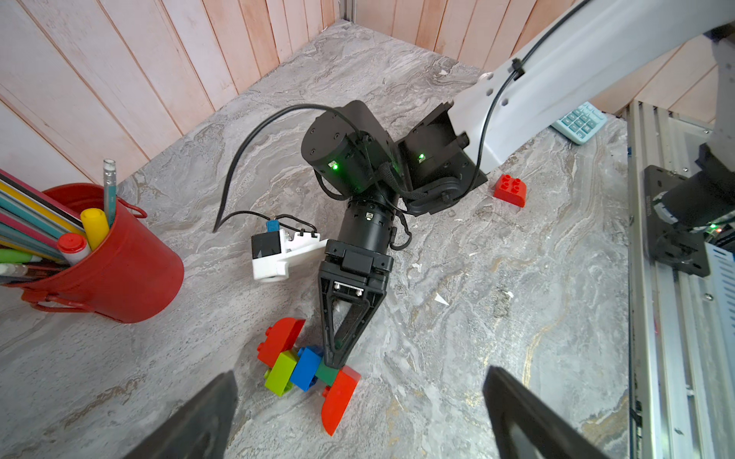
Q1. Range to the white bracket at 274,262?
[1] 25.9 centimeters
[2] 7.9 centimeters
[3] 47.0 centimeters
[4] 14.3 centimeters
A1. [1] 25.9 centimeters

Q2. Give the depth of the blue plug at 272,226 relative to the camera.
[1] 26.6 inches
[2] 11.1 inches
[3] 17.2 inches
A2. [2] 11.1 inches

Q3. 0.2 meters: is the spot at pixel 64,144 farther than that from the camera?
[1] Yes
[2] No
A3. [1] Yes

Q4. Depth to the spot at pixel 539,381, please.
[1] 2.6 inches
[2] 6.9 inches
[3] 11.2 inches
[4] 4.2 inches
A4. [3] 11.2 inches

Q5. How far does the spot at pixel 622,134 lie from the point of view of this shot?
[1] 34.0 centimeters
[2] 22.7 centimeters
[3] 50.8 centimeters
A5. [3] 50.8 centimeters

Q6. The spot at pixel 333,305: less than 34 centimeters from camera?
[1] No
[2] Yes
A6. [2] Yes

